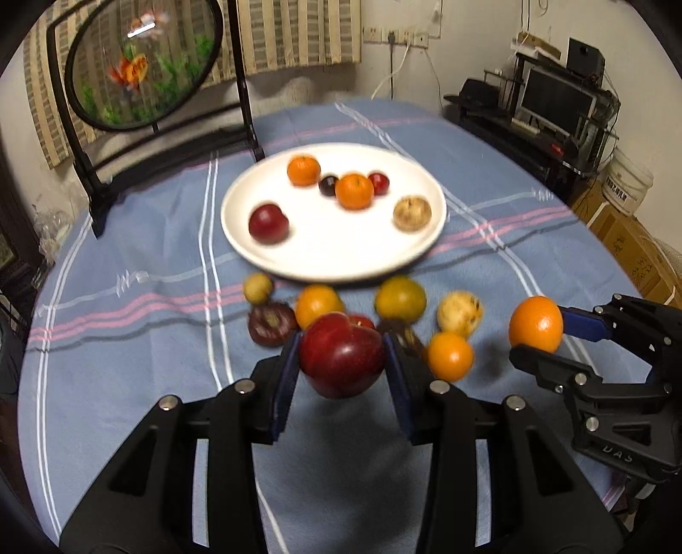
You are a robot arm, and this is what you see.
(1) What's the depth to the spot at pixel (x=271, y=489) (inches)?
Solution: 5.0
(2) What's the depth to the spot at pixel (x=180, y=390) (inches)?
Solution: 6.7
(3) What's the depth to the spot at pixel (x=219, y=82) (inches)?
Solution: 26.9
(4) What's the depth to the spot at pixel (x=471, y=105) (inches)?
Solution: 35.4
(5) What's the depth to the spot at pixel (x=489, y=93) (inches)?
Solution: 33.3
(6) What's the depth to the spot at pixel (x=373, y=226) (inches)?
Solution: 11.2
